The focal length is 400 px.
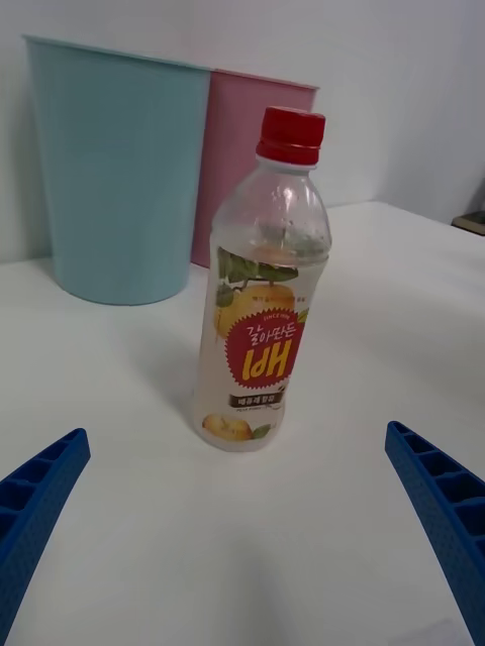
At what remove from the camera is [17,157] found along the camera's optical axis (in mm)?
415

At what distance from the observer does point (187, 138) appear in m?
0.36

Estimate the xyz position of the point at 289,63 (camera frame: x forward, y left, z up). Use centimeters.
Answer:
(60.1, -7.4, 40.1)

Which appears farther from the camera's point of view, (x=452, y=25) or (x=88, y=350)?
(x=452, y=25)

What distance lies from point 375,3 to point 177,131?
56.5 cm

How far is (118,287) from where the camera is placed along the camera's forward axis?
0.40 meters

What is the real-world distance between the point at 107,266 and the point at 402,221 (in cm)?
71.3

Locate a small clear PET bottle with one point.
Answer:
(261, 292)

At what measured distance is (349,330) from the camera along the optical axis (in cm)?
43.9

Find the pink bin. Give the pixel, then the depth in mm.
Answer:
(243, 151), 438 mm

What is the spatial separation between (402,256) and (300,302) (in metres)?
0.53

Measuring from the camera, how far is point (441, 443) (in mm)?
310

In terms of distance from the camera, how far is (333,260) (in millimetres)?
614

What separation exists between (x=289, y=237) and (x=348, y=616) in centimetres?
19.2

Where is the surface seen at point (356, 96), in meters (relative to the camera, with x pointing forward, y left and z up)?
(0.749, -0.219, 0.436)

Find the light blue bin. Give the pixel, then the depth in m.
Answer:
[116,173], 0.343 m

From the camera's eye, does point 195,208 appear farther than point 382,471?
Yes

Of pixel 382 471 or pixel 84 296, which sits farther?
pixel 84 296

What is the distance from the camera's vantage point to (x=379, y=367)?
1.265 feet

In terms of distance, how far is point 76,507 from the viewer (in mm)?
226
